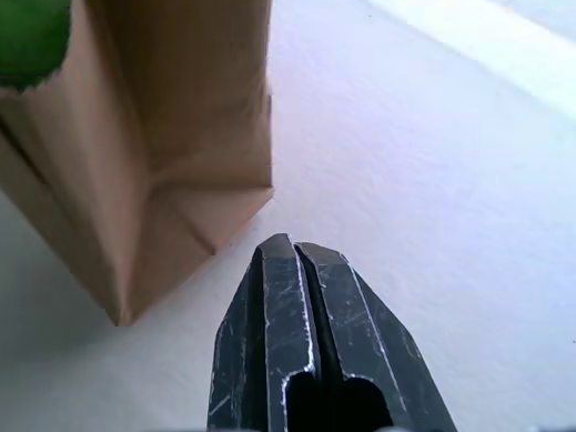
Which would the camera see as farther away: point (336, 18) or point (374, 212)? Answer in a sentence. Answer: Point (336, 18) is farther.
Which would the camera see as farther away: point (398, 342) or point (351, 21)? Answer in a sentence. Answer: Point (351, 21) is farther.
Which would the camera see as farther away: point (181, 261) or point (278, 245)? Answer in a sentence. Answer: Point (181, 261) is farther.
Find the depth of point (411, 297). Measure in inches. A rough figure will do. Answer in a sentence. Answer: The depth is 7 inches.
